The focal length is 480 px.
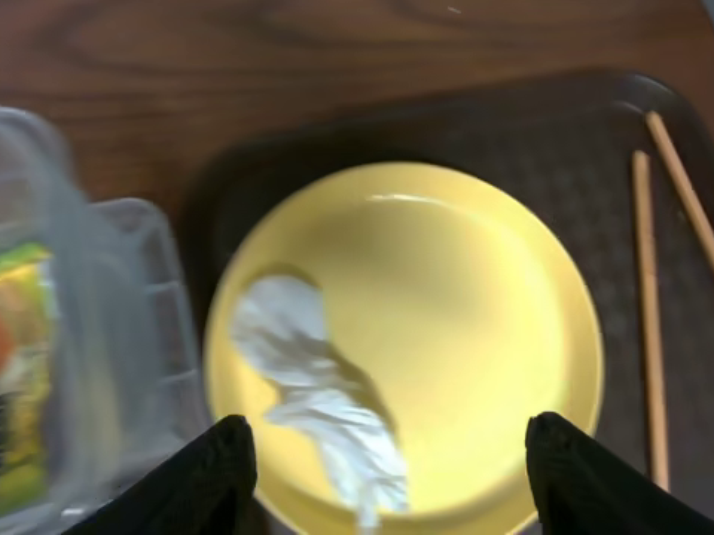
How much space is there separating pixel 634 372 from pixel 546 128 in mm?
144

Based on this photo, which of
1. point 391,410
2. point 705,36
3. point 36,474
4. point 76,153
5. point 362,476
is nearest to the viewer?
point 36,474

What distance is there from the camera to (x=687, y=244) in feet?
0.86

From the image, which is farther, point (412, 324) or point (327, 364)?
point (412, 324)

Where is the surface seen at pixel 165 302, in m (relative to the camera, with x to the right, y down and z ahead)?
(-0.092, 0.017, 0.239)

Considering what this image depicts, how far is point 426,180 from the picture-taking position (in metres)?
0.25

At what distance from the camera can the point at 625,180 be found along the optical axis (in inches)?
10.61

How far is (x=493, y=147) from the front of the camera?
0.887 ft

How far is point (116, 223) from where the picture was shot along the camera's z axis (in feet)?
0.81

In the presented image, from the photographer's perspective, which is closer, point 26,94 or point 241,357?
point 241,357

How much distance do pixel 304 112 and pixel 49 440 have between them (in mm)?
195

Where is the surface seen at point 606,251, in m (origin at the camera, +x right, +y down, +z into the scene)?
(0.138, -0.009, 0.259)

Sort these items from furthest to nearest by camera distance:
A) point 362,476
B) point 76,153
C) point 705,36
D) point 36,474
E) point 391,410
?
point 705,36
point 76,153
point 391,410
point 362,476
point 36,474

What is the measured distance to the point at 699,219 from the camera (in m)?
0.26

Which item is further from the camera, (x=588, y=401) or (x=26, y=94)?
(x=26, y=94)

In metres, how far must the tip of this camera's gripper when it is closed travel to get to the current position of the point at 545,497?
0.03

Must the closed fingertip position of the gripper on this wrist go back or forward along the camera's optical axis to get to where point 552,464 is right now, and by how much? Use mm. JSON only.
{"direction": "back", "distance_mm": 23}

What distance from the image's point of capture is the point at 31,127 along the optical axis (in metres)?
0.15

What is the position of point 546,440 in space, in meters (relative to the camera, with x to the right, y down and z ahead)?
(0.031, 0.029, 0.078)

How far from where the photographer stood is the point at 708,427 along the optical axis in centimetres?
23.9

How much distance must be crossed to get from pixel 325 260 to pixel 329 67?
0.12m

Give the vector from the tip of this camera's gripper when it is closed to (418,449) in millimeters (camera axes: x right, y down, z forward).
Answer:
(25, 54, 135)

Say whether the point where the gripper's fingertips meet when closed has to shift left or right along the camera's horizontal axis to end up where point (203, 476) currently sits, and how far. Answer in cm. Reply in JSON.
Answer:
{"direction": "left", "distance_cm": 3.0}

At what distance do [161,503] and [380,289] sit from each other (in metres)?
0.18

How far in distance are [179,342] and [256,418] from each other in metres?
0.05

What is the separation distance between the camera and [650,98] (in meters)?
0.28

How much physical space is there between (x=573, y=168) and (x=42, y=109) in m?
0.29
